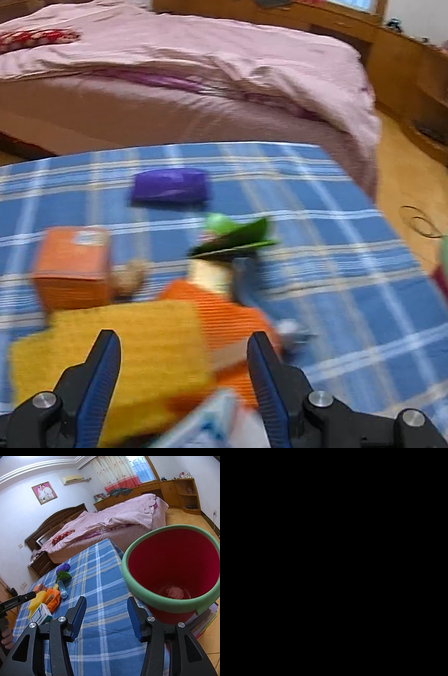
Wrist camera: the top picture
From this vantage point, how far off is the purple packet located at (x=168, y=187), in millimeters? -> About 289mm.
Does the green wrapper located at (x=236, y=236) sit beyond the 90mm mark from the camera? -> yes
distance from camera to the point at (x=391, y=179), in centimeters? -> It's about 165.8cm away.
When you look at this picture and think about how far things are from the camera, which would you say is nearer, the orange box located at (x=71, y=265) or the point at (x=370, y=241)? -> The orange box located at (x=71, y=265) is in front.
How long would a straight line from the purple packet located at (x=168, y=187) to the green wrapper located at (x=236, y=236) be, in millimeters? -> roughly 96mm
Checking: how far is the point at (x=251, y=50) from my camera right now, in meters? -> About 1.153m from the camera.
